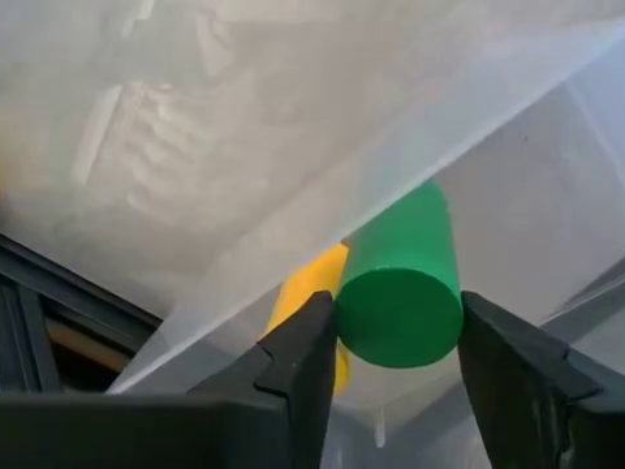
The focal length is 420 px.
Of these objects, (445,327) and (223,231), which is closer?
(445,327)

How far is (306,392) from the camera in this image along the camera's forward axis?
0.07 meters

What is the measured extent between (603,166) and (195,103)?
0.525 ft

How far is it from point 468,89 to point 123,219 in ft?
0.50

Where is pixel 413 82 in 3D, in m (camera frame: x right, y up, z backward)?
(0.037, 0.055, -0.151)

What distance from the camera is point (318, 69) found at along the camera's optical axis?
15.3 cm

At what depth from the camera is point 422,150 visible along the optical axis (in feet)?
0.51

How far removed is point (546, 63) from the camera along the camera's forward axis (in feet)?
0.46

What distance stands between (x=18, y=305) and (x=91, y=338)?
0.106ft

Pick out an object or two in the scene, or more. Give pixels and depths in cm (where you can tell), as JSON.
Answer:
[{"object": "yellow block", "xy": [307, 280]}, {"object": "green cylinder block", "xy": [399, 293], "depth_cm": 8.9}]

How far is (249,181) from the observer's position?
178mm

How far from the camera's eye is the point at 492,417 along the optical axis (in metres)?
0.08

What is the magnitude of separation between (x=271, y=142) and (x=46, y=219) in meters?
0.11

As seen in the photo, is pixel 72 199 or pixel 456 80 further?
pixel 72 199

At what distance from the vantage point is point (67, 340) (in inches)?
7.83

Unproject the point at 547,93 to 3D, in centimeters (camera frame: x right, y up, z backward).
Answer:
(8.5, 5.1, -14.5)

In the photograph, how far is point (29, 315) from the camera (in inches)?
7.24

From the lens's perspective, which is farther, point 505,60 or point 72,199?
point 72,199
